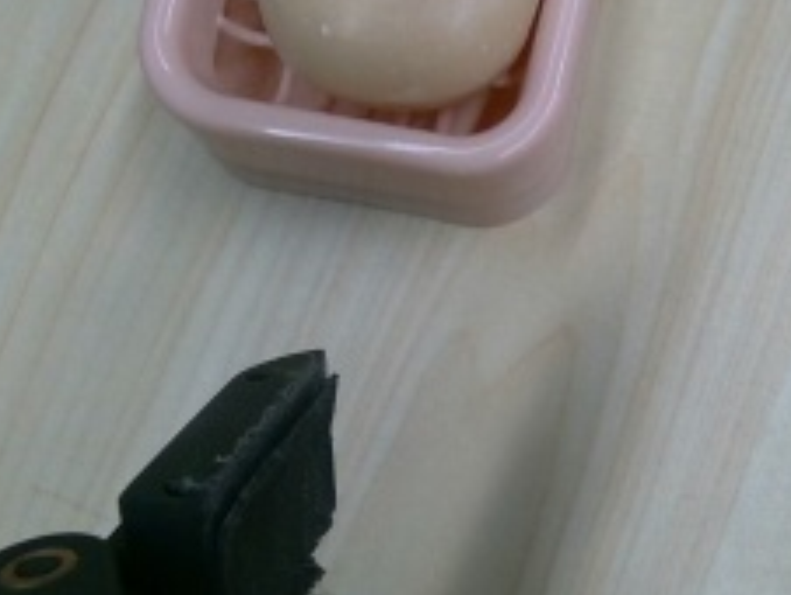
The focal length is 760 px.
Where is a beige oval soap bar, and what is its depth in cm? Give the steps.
Pixel: (397, 12)
Edges: (264, 21), (533, 21)
Size in pixels = 533 - 264 = 269 px
Actual size ≈ 5.0 cm
Distance = focal length * actual size / size in pixels = 760 * 5.0 / 269 = 14.1 cm
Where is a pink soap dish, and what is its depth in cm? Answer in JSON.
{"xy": [463, 166], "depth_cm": 14.1}
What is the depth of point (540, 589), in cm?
16.5
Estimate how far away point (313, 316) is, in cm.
17.2
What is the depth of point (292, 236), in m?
0.17
